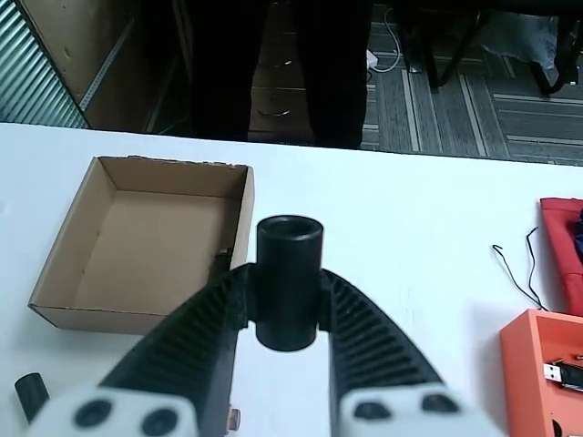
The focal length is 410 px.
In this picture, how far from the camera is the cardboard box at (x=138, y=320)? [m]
around 0.313 m
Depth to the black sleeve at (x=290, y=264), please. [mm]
around 131 mm
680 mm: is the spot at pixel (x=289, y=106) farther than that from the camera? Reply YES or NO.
YES
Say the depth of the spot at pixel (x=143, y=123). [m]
around 1.466 m
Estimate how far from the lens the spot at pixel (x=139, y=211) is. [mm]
around 409 mm
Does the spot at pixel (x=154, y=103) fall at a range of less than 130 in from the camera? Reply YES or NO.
YES
